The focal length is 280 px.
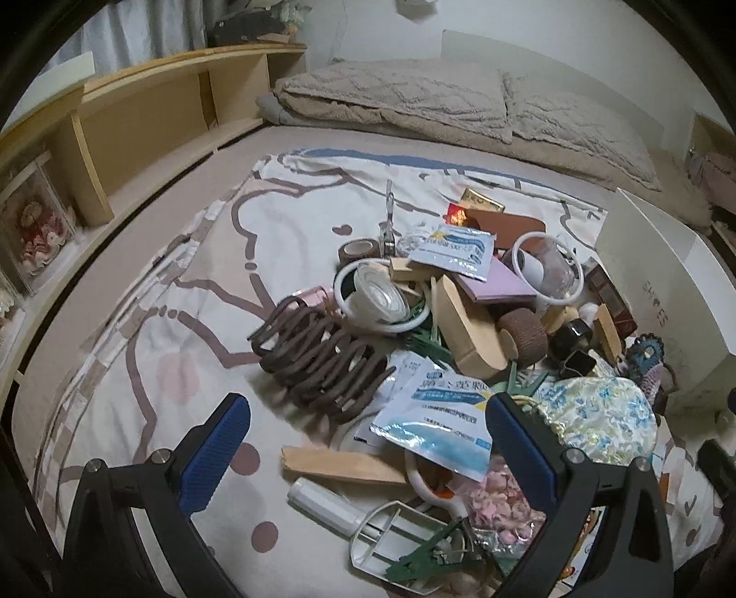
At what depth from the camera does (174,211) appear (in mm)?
386

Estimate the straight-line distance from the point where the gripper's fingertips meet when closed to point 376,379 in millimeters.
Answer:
41

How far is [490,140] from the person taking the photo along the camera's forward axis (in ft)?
2.052

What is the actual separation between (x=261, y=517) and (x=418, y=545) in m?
0.095

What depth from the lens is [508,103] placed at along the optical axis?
0.625 metres

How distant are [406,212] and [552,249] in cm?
20.1

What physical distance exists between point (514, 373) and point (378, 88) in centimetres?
84.3

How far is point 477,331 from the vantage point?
19.6cm

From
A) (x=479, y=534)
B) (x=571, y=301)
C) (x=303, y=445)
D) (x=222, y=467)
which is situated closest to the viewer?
(x=222, y=467)

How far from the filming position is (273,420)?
181 mm

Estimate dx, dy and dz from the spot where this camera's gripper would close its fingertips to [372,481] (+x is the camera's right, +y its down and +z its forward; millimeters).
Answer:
(4, 56, 6)

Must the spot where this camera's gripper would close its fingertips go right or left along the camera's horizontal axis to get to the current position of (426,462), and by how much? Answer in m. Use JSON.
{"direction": "right", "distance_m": 0.034}

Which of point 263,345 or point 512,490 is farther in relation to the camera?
point 263,345

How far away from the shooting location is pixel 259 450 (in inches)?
6.42

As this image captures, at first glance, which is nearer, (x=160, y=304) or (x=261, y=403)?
(x=261, y=403)

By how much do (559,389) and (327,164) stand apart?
45.0 centimetres

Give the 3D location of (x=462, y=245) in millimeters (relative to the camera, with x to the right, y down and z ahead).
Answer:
(88, -64, 241)

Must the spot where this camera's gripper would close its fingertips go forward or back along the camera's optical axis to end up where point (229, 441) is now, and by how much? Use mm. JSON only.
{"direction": "back", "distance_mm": 43}

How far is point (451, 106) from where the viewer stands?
2.024ft

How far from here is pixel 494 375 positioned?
0.187 m

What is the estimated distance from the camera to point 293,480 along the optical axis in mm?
153

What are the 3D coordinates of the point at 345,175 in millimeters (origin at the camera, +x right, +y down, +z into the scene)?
(-33, -229, 422)

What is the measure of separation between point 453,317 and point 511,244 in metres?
0.137

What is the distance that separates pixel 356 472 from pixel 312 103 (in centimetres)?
89.3

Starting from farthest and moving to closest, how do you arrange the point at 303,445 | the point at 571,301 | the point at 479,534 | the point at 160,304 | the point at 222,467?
the point at 160,304
the point at 571,301
the point at 303,445
the point at 479,534
the point at 222,467

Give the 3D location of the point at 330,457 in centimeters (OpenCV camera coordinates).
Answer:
(-1.9, 7.9, 14.4)
